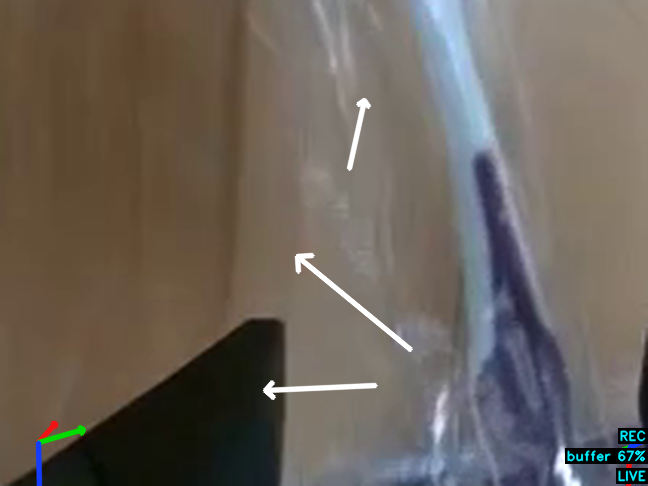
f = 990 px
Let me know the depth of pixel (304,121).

0.119 m

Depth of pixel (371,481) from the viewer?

0.132 m

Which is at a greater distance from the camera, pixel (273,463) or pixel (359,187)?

pixel (359,187)

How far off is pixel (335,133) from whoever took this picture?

0.120 m

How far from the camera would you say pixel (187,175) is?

0.120 m

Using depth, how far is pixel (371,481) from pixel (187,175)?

0.047 m

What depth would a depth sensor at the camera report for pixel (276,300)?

0.125 m

